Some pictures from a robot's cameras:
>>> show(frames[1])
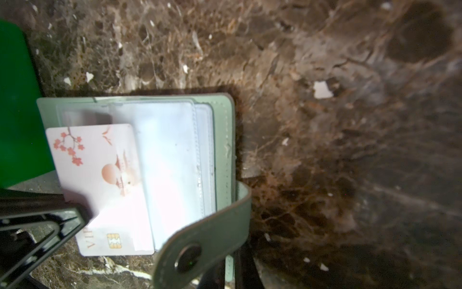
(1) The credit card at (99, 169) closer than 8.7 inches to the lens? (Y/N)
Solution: Y
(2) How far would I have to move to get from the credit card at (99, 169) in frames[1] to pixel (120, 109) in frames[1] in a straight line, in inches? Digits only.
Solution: 1.5
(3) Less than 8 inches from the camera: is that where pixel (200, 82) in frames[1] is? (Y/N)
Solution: Y
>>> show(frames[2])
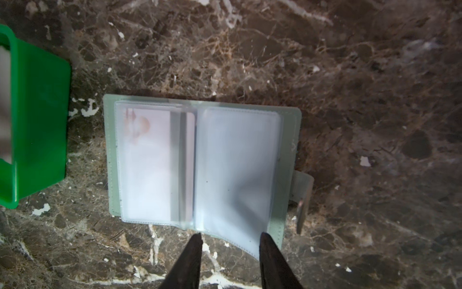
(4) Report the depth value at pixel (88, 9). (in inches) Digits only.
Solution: 5.5
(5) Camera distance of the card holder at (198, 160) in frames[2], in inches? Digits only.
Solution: 5.0
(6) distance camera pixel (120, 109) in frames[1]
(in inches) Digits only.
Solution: 3.9
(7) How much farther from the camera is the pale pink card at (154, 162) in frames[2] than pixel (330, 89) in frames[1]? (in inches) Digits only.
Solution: 2.7
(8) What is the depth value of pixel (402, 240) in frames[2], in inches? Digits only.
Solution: 4.5
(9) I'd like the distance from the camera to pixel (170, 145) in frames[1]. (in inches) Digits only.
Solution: 3.6
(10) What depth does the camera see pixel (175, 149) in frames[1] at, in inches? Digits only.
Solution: 3.6
